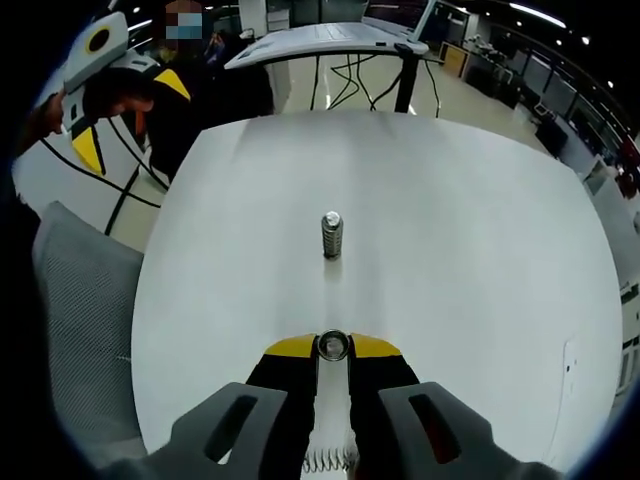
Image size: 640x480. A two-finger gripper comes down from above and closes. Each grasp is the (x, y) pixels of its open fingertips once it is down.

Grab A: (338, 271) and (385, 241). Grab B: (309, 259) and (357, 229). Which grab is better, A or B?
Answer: B

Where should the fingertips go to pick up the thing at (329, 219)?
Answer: [[297, 237], [366, 246]]

